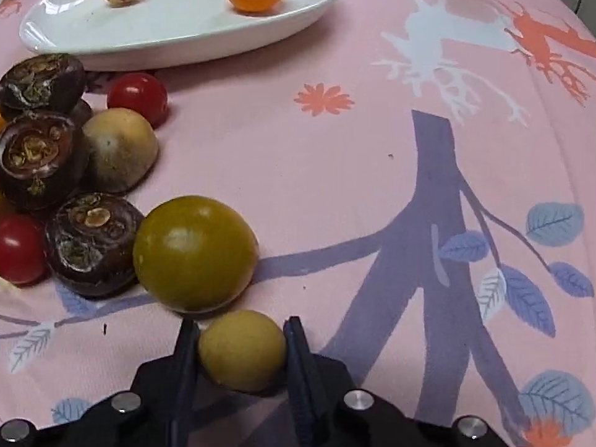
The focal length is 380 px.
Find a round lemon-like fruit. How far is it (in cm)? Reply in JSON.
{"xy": [243, 350], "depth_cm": 10.5}
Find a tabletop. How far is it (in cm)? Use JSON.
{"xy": [373, 177], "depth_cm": 16.6}
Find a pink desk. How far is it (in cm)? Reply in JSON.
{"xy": [465, 177], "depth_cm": 16.4}
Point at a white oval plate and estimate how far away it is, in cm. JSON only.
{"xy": [187, 22], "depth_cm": 25.3}
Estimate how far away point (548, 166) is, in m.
0.16
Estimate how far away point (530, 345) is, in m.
0.11
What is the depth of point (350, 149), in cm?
17.7
